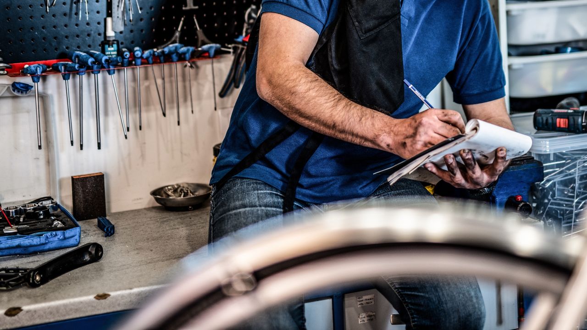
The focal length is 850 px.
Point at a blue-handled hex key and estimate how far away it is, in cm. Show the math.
Position in the image: (35, 79)
Opposite edges: (35, 64), (39, 149)
Apparent span = sqrt((39 - 35)^2 + (149 - 64)^2) = 85 px
Real span ≈ 19.2 cm
Distance = focal length * real span / apparent span = 850 * 19.2 / 85 = 192.0 cm
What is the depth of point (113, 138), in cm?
213.4
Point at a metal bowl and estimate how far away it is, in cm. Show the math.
Position in the image: (183, 201)
Opposite edges: (155, 200), (209, 194)
Apparent span = sqrt((209 - 155)^2 + (200 - 194)^2) = 54 px
Real span ≈ 13.6 cm
Distance = focal length * real span / apparent span = 850 * 13.6 / 54 = 214.1 cm
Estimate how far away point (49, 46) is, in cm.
202.6
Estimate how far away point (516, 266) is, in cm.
96.7
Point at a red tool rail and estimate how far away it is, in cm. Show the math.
Position in the image: (48, 63)
Opposite edges: (6, 70), (217, 57)
Apparent span = sqrt((217 - 6)^2 + (70 - 57)^2) = 211 px
Real span ≈ 48.6 cm
Distance = focal length * real span / apparent span = 850 * 48.6 / 211 = 195.8 cm
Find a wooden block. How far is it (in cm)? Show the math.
Position in the image: (88, 196)
Opposite edges: (88, 174), (89, 218)
Apparent span = sqrt((89 - 88)^2 + (218 - 174)^2) = 44 px
Real span ≈ 10.6 cm
Distance = focal length * real span / apparent span = 850 * 10.6 / 44 = 204.8 cm
